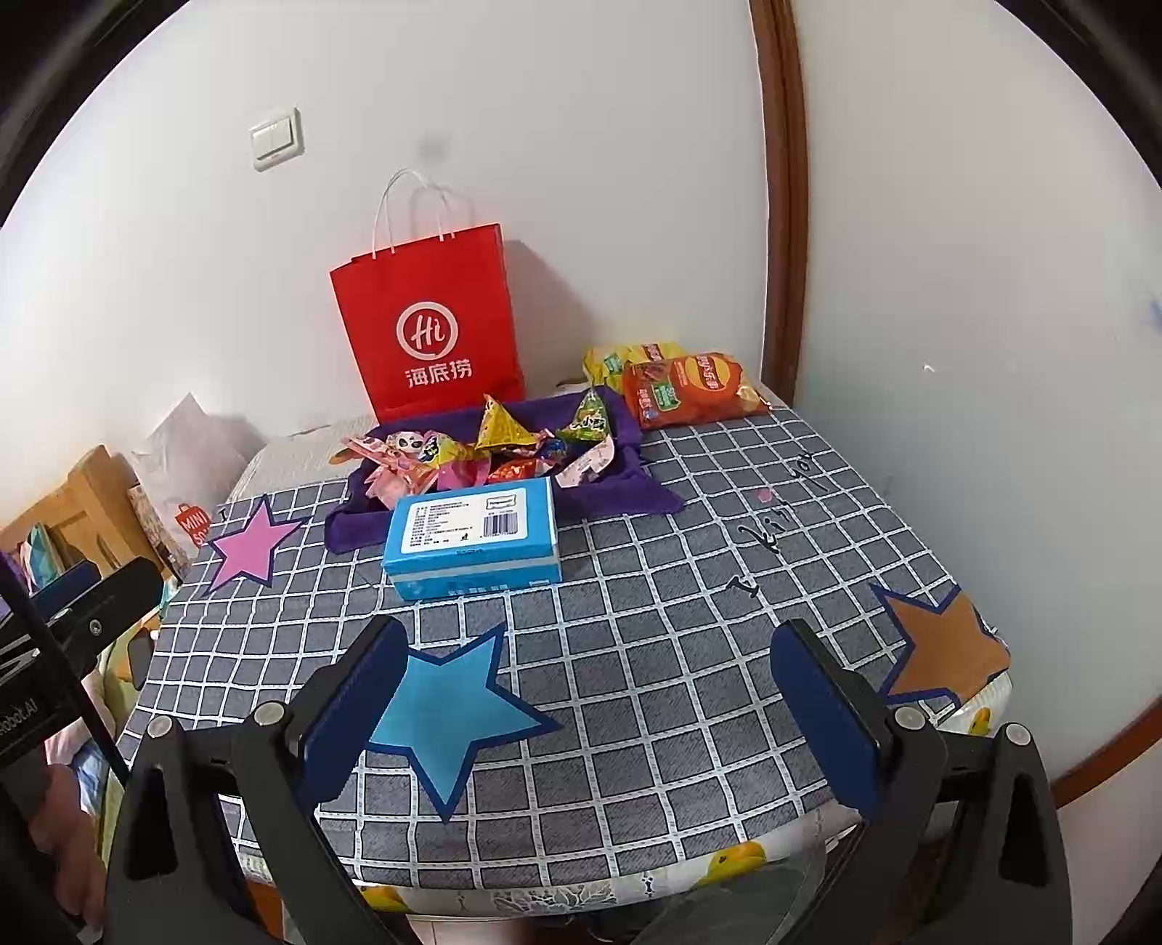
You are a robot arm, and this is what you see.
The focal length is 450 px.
> Which one is more in the foreground, the blue-and-white box at (481, 539) or the grey checked cover at (675, 756)?
1) the blue-and-white box 2) the grey checked cover
2)
> How wide do my fingers need to spread to hold the blue-and-white box at (481, 539)?
1) 3.8 in 2) 5.4 in
1)
> What's the length of the vector from the tall red paper bag at (425, 310) to the grey checked cover at (675, 756)?
1) 10.3 in 2) 22.1 in
2)
